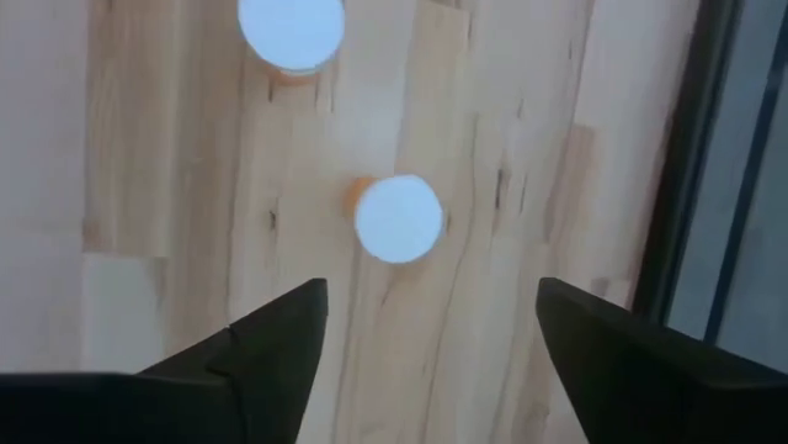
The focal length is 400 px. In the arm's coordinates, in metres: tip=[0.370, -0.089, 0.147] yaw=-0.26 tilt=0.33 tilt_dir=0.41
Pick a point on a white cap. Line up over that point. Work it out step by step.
White cap: pixel (398, 210)
Spot straight below the gripper: (366, 233)
Error right in the picture ≈ 0.016 m
Error up in the picture ≈ 0.011 m
Picture right, in the arm's axes = (cos(yaw), sin(yaw)) = (cos(-0.26), sin(-0.26)) = (0.966, -0.257)
Picture up, in the arm's axes = (-sin(yaw), cos(yaw)) = (0.257, 0.966)
Move = error right × picture right + error up × picture up = 0.016 × (0.966, -0.257) + 0.011 × (0.257, 0.966) = (0.018, 0.007) m
Target = tip + move = (0.370, -0.089) + (0.018, 0.007) = (0.388, -0.082) m
Length of the move = √(0.018² + 0.007²) = 0.019 m
Lined up before moving (within 0.02 m)? 0.019 < 0.02, so yes
